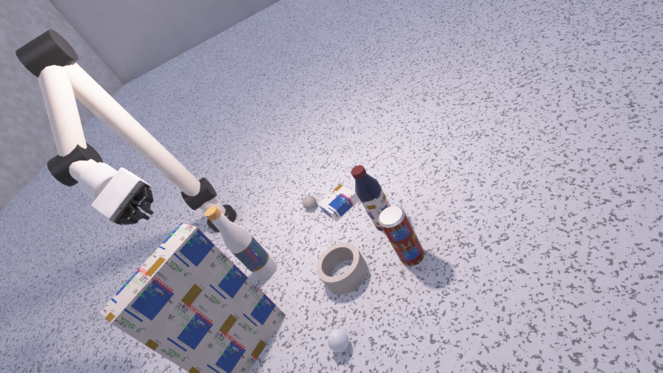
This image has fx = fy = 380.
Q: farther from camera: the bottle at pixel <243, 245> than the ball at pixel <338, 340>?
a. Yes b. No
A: a.
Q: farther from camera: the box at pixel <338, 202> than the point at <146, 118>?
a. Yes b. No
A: b.
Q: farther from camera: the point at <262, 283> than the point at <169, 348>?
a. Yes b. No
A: a.
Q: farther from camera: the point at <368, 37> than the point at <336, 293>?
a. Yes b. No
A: a.
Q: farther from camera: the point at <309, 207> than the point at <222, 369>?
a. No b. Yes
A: b.
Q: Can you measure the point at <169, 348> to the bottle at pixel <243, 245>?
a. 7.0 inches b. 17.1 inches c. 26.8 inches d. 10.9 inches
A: d.
